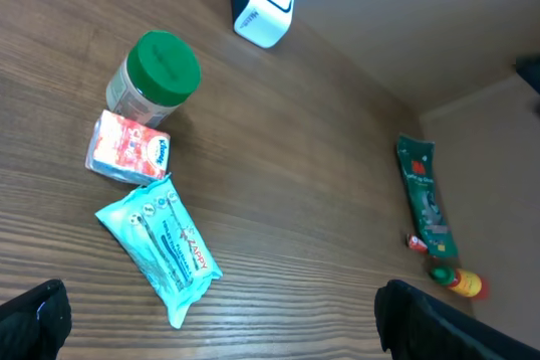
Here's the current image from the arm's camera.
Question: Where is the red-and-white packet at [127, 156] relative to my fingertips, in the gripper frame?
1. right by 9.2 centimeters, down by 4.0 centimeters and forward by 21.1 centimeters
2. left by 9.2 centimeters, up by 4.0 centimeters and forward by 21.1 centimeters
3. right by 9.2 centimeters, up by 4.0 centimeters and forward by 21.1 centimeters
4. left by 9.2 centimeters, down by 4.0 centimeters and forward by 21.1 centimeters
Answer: 4

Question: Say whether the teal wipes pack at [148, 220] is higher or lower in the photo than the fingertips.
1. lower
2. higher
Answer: 2

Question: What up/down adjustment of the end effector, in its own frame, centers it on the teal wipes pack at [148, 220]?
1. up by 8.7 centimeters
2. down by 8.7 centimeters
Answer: 2

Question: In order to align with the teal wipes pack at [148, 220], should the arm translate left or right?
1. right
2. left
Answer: 2

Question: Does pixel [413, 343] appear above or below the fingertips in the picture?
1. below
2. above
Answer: 1

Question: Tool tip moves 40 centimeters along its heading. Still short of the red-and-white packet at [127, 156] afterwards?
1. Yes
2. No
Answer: 2

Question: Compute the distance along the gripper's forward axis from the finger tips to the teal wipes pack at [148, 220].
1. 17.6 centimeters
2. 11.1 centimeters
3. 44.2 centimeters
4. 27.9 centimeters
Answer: 1

